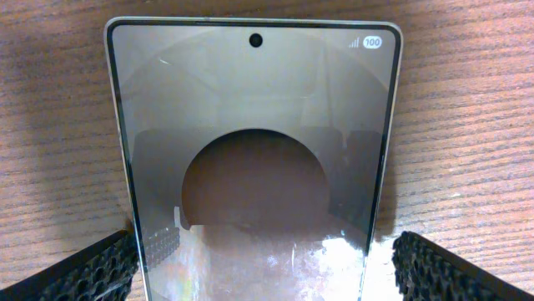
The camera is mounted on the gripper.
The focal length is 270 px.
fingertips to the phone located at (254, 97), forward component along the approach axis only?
10 mm
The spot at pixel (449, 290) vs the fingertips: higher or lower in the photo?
Lower
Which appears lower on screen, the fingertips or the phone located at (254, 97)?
The fingertips
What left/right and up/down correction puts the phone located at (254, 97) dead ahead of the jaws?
Left: 3 mm, up: 51 mm
